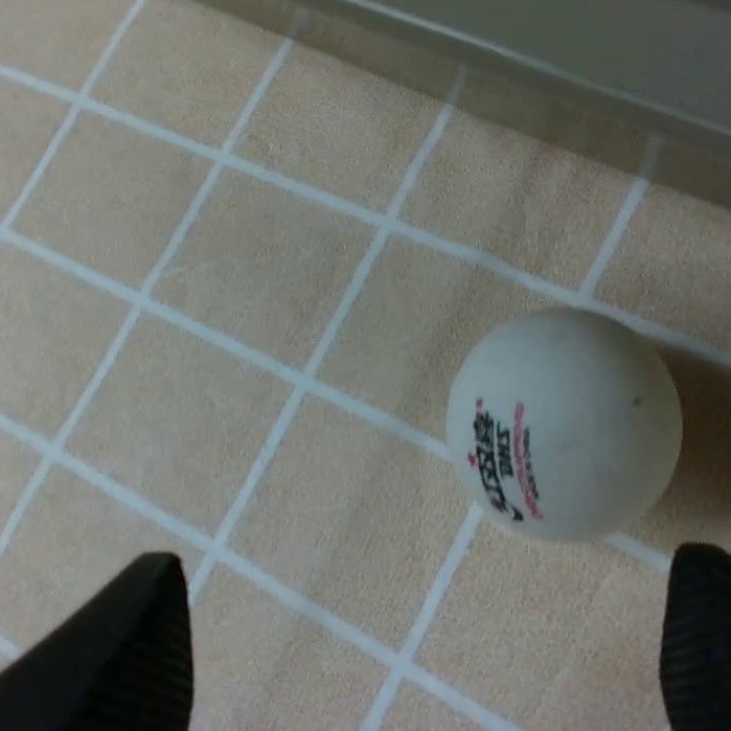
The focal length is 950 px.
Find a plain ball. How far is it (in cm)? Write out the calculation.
Pixel: (564, 415)
Edges: (447, 424), (681, 424)
Span in the image = 681 - 447 = 234 px
True span ~ 3.8 cm
Distance from the camera = focal length * true span / span in the image = 950 * 3.8 / 234 = 15.4 cm
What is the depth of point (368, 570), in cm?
18.8
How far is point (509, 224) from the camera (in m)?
0.203
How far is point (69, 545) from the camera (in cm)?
21.0
